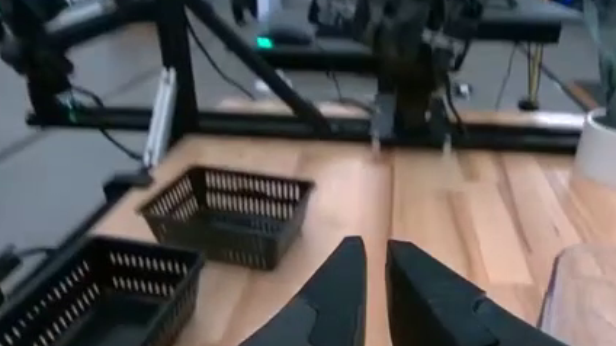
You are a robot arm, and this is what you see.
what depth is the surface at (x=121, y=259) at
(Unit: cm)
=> around 44.0 cm
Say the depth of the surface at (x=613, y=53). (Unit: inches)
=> around 22.4 in
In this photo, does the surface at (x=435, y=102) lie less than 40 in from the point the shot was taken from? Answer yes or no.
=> yes
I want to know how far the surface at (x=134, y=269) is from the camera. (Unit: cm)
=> around 44.0 cm
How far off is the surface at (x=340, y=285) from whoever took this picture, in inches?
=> around 3.1 in
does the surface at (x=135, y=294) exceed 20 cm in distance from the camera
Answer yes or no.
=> yes
